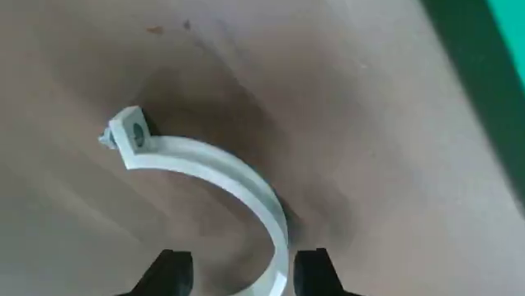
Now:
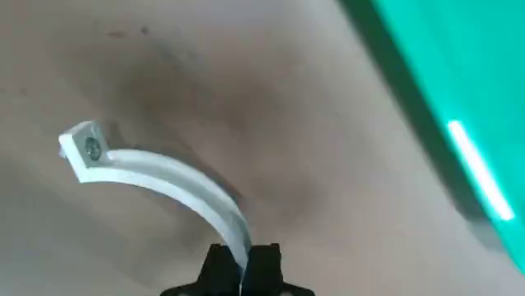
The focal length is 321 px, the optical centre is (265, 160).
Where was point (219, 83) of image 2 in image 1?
[264, 81]
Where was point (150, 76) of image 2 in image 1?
[190, 73]
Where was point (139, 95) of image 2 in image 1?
[177, 94]
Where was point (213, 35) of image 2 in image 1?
[260, 27]
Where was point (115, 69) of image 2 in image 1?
[153, 65]
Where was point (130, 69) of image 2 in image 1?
[169, 65]
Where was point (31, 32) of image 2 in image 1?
[67, 28]
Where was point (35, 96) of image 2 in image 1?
[68, 96]
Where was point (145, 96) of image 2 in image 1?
[184, 95]
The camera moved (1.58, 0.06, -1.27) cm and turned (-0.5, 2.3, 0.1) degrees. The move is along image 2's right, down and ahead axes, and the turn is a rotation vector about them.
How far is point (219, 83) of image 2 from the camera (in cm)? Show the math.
In image 1: (264, 81)
Lens distortion: small
Without the rotation = (264, 81) rotated by (0.5, -2.3, -0.1) degrees = (251, 78)
Disparity in x = 251 - 219 = 32 px
Pixels from centre = 251 - 265 = -14 px
Depth = (focal length * move right - pixels from centre * move ahead) / disparity = (321 * 1.58 - (-14) * (-1.27)) / 32 = (507.18 - 17.78) / 32 = 489.4 / 32 = 15.3 cm
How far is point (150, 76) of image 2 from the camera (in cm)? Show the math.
In image 1: (190, 73)
Lens distortion: small
Without the rotation = (190, 73) rotated by (0.5, -2.3, -0.1) degrees = (176, 69)
Disparity in x = 176 - 150 = 26 px
Pixels from centre = 176 - 265 = -89 px
Depth = (focal length * move right - pixels from centre * move ahead) / disparity = (321 * 1.58 - (-89) * (-1.27)) / 26 = (507.18 - 113.03) / 26 = 394.15 / 26 = 15.2 cm
